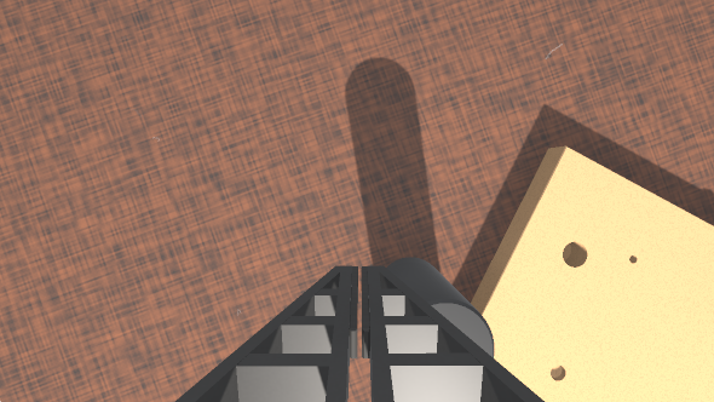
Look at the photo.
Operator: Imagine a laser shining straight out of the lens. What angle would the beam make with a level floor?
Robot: 86°
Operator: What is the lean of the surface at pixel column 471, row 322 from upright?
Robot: 90°
